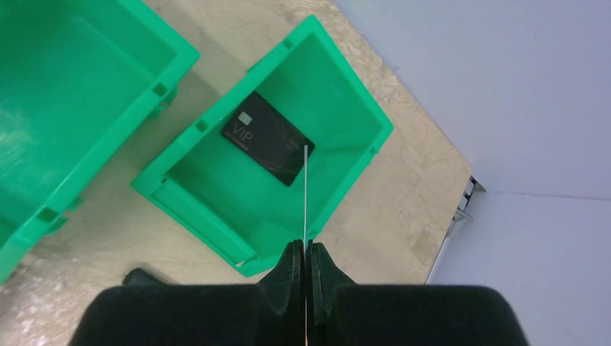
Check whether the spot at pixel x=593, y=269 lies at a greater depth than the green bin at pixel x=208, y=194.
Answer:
yes
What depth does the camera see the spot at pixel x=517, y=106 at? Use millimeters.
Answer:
roughly 338 millimeters
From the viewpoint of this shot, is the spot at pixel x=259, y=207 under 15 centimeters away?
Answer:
no
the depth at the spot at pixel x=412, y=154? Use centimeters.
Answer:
roughly 41.3 centimeters
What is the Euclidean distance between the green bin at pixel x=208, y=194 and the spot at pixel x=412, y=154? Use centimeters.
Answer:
roughly 26.6 centimeters
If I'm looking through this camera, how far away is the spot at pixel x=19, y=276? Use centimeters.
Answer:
roughly 21.5 centimeters
